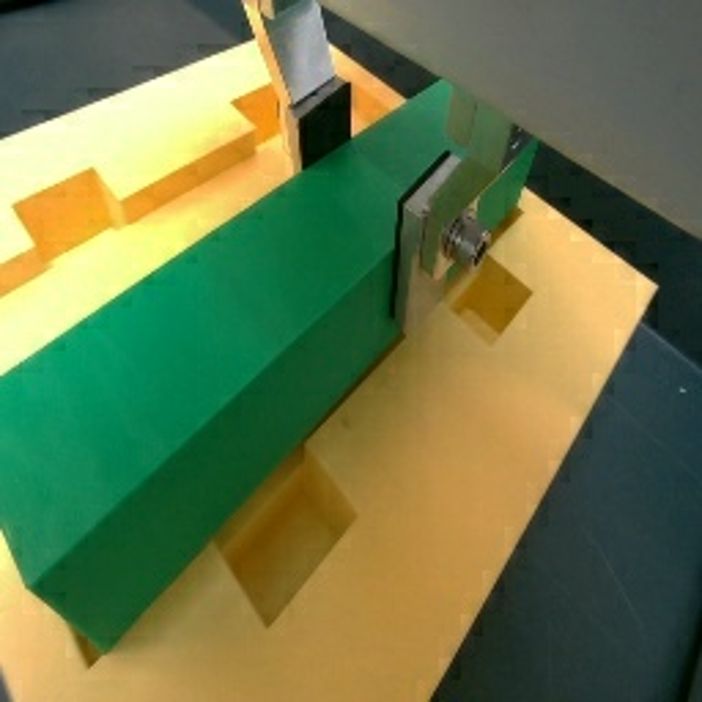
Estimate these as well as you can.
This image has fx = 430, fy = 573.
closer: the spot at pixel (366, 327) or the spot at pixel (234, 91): the spot at pixel (366, 327)
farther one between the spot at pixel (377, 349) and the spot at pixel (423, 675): the spot at pixel (377, 349)
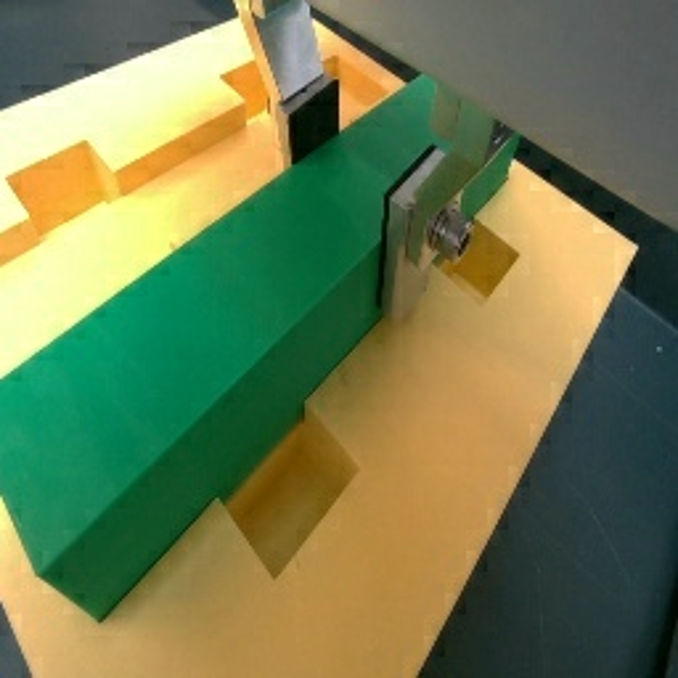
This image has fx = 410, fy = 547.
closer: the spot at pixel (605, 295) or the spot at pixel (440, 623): the spot at pixel (440, 623)
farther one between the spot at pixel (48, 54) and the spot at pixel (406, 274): the spot at pixel (48, 54)
